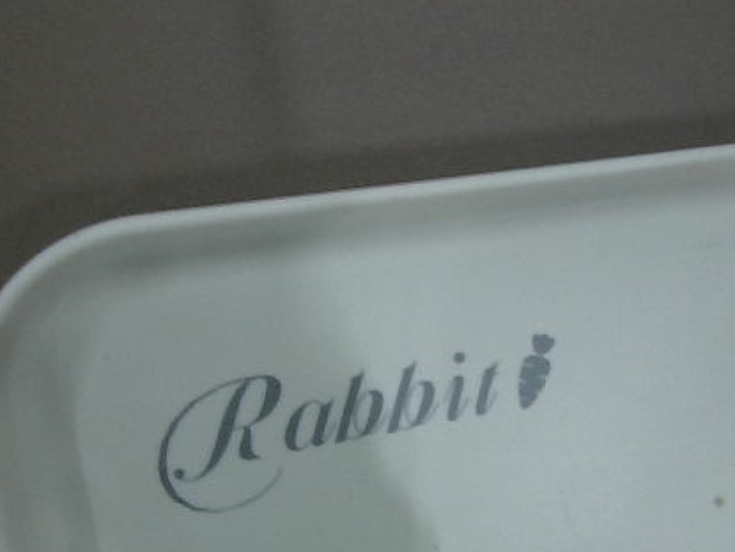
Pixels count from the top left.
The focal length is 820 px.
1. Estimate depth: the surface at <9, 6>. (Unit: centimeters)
15.6 cm
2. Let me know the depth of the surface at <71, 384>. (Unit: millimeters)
162 mm
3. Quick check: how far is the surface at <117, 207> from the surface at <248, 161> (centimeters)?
2.7 cm
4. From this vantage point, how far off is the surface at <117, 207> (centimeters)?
16.3 cm
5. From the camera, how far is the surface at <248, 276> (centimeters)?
16.7 cm
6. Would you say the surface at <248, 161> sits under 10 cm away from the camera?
no
